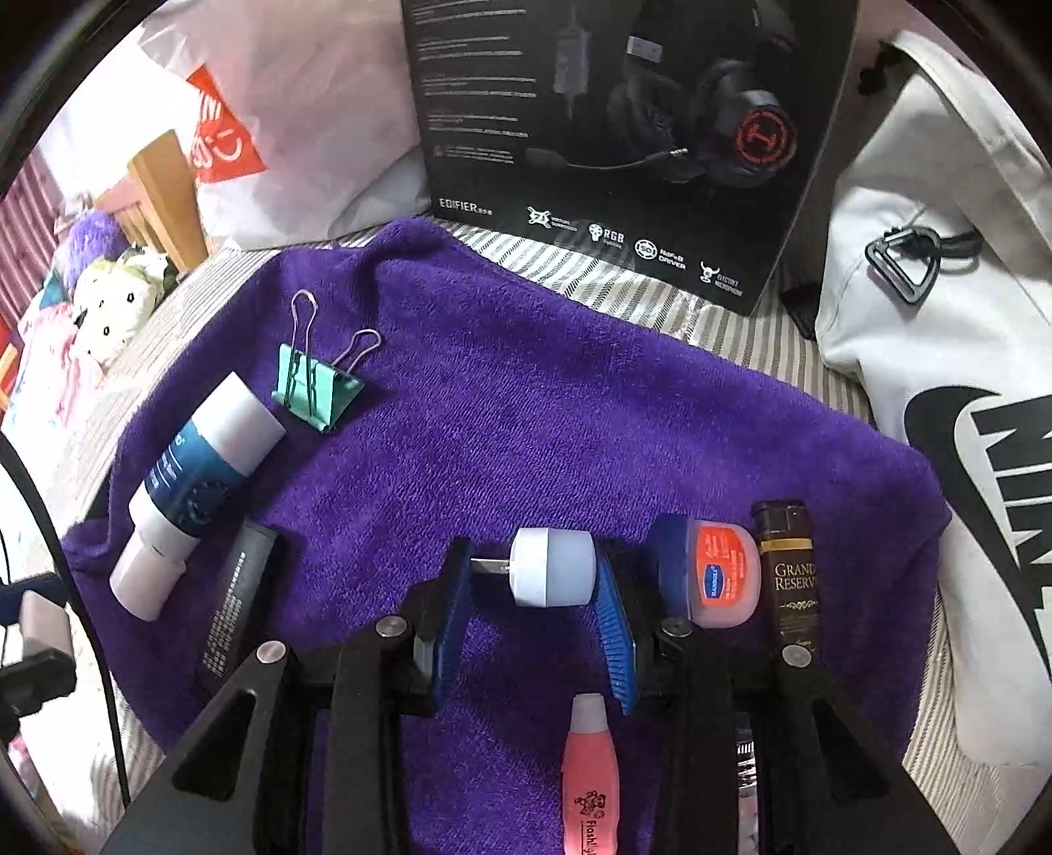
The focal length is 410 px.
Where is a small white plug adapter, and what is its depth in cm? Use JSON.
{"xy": [554, 576], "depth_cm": 10.4}
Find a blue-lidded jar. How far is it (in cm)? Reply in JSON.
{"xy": [720, 573], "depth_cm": 10.3}
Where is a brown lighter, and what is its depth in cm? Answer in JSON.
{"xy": [789, 579], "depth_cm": 11.0}
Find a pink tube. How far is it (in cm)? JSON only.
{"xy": [587, 777], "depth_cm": 8.3}
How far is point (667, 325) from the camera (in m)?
0.184
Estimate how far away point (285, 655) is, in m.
0.062
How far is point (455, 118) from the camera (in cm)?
16.2
